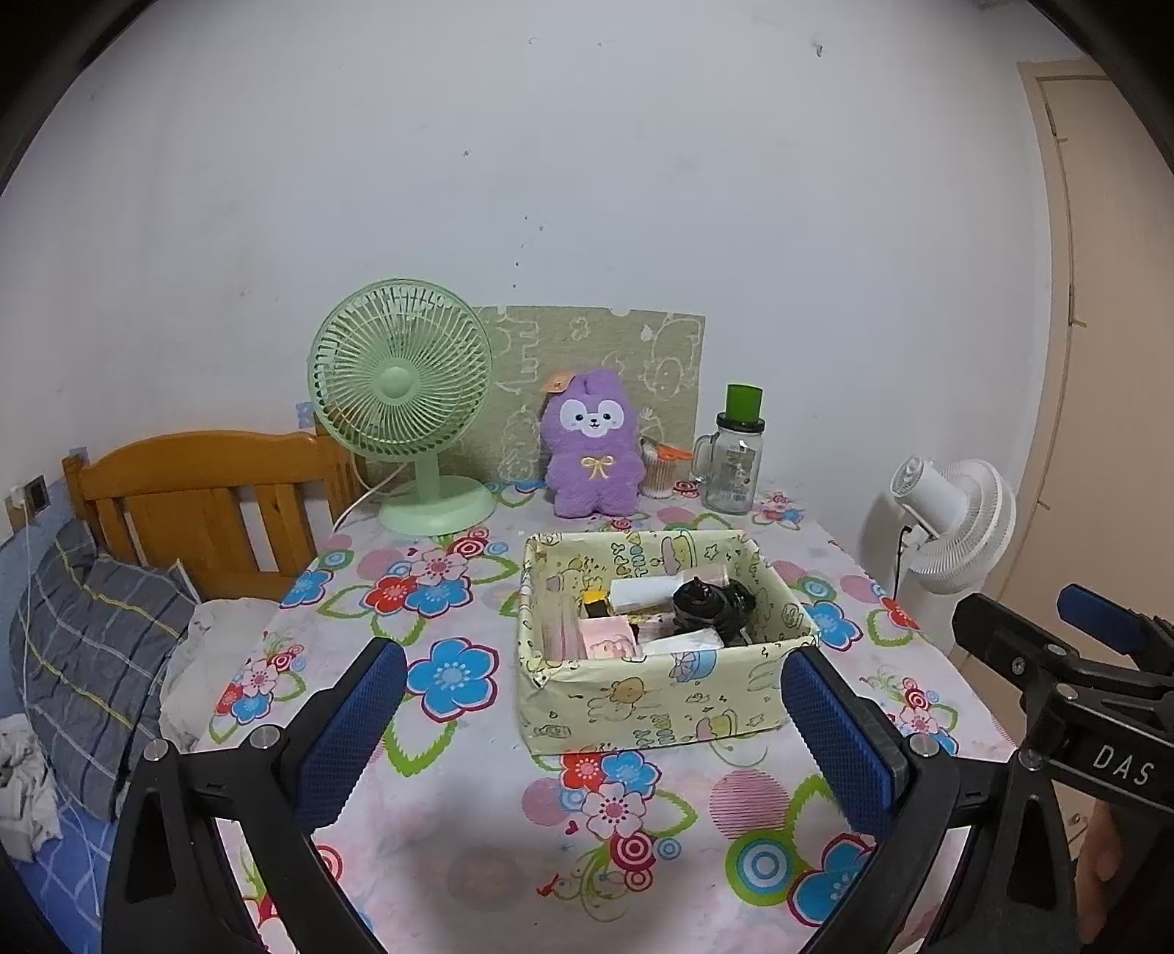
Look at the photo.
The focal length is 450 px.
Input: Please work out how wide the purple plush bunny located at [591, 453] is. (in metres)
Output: About 0.138 metres.
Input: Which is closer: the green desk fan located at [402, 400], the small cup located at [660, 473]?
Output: The green desk fan.
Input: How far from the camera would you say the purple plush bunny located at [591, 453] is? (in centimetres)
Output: About 61.3 centimetres.
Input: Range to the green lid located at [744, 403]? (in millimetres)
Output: About 595 millimetres.
